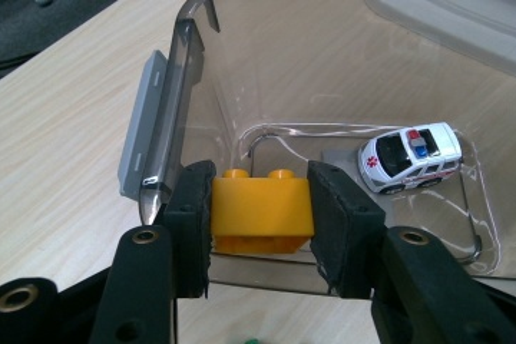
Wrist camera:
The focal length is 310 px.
Query: Would the white toy ambulance make it through a 2 cm-wide passage?
Result: Nope
Query: The white toy ambulance and the bin: which of them is farther from the lens?
Result: It's the bin.
Query: Depth estimate for the orange toy brick, please.
Result: About 9.6 cm from the camera.
